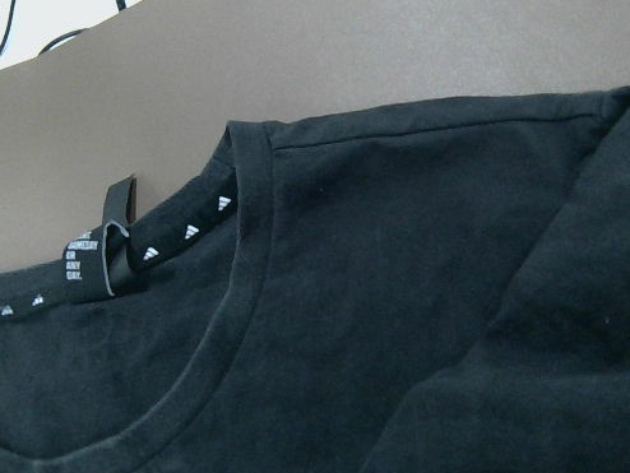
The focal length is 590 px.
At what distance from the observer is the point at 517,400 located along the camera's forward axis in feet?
0.57

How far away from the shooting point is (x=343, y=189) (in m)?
0.23

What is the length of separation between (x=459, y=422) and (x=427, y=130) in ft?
0.36

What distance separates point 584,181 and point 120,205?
192 millimetres

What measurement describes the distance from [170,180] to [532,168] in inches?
6.12

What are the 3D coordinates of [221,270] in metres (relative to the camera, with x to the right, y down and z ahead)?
(-0.039, 0.014, 0.243)

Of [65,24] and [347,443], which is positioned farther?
[65,24]

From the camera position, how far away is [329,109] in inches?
10.18

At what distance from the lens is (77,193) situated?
0.28 m

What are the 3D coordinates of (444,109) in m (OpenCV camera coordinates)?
(0.050, -0.050, 0.233)

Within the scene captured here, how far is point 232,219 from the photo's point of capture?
25.0cm

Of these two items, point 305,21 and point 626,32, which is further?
point 305,21

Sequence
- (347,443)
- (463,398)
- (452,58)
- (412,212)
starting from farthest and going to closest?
(452,58), (412,212), (347,443), (463,398)

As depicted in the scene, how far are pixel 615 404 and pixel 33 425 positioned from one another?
22.0cm

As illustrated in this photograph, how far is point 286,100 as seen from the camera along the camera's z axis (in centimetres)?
26.7

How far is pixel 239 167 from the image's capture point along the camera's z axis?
24.3 cm

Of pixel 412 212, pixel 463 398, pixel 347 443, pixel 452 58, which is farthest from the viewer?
pixel 452 58

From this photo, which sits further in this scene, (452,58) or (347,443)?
(452,58)

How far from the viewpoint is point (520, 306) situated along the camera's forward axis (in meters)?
0.19

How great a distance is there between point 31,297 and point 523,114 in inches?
8.76

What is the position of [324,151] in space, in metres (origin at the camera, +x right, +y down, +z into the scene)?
(0.004, -0.034, 0.238)

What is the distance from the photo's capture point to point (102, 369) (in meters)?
0.24

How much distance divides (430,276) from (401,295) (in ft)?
0.04
